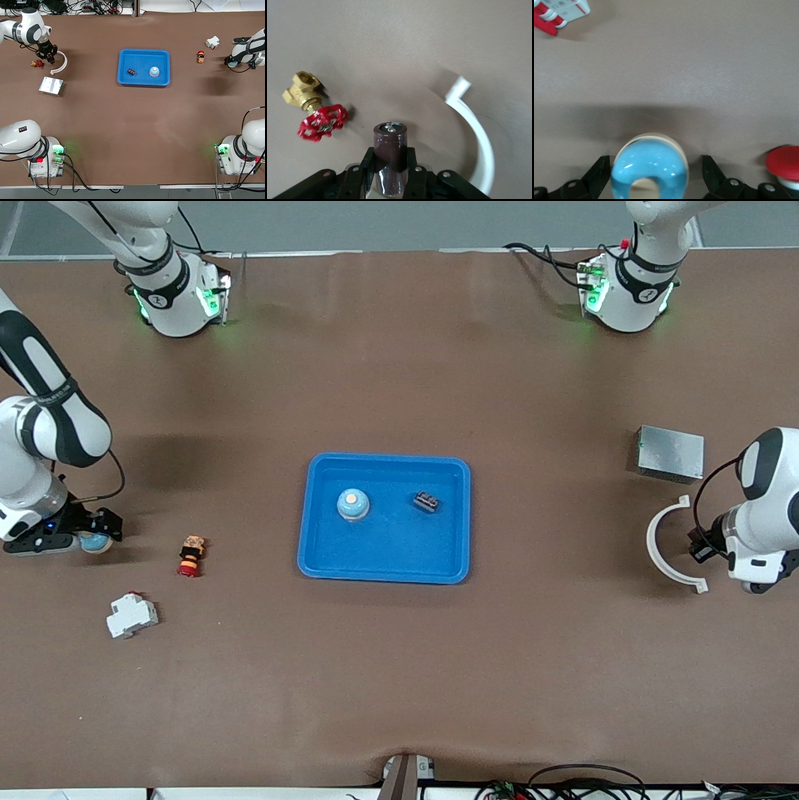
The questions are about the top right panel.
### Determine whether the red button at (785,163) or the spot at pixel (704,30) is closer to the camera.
Pretty sure it's the red button at (785,163).

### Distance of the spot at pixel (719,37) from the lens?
Roughly 143 mm.

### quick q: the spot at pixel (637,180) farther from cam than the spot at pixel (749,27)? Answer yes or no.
no

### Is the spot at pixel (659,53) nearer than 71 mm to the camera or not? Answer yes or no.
no

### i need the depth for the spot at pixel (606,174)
Maybe 140 mm.

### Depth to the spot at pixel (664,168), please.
It's about 113 mm away.

